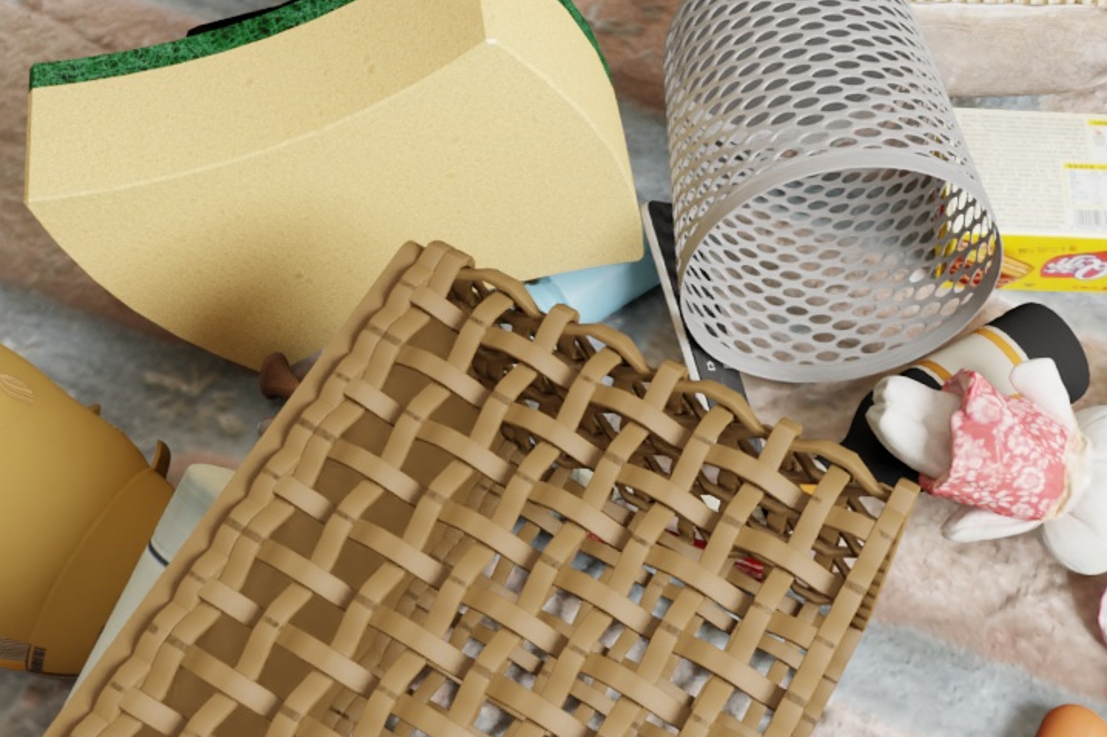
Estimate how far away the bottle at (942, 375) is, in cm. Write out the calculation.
Opposite edges: (848, 450), (1077, 335)
True span across the view ≈ 13.1 cm
Span in the image = √((1077 − 848)² + (450 − 335)²) = 256 px
Focal length ≈ 1410 px
Distance from the camera = focal length × true span / span in the image = 1410 × 13.1 / 256 = 72.2 cm
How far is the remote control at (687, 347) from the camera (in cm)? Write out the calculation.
Opposite edges: (652, 200), (732, 392)
True span across the view ≈ 10.9 cm
Span in the image = √((732 − 652)² + (392 − 200)²) = 208 px
Distance from the camera = focal length × true span / span in the image = 1410 × 10.9 / 208 = 73.9 cm
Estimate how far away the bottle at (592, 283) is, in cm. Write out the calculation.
Opposite edges: (539, 310), (653, 261)
True span across the view ≈ 6.8 cm
Span in the image = √((653 − 539)² + (310 − 261)²) = 124 px
Distance from the camera = focal length × true span / span in the image = 1410 × 6.8 / 124 = 77.3 cm
